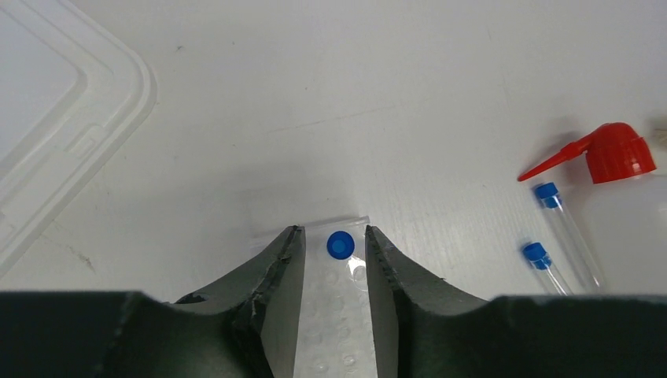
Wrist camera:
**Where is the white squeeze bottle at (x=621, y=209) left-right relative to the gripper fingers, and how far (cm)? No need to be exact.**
18 cm right.

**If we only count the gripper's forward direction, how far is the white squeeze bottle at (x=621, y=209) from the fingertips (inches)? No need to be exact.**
Roughly 2 in.

